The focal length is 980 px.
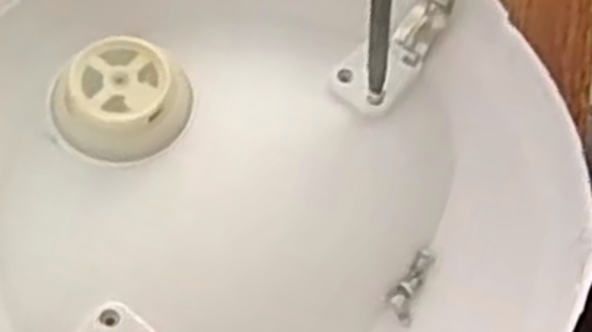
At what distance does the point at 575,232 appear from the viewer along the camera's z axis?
0.301 meters

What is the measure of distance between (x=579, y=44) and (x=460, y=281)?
0.118 metres

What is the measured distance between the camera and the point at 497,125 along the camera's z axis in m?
0.329

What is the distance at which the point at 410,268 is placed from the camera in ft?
1.049

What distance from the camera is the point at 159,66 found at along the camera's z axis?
12.54 inches

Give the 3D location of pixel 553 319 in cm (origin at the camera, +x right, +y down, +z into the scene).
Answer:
(7.7, 4.6, 28.9)

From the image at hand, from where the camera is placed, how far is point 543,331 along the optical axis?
0.950 ft

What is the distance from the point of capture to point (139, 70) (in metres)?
0.316

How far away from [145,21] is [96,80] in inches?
1.41

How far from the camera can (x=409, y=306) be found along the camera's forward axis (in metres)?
0.314

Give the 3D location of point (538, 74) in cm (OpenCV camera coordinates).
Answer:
(8.1, -3.0, 32.2)

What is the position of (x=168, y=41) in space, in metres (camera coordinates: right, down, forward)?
(-0.044, -0.043, 0.341)

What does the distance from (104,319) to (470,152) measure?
0.436ft

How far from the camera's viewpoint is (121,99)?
31.2cm

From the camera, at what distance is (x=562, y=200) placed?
0.308 metres

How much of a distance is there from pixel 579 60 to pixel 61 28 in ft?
0.627

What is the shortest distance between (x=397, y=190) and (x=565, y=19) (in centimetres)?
11.1
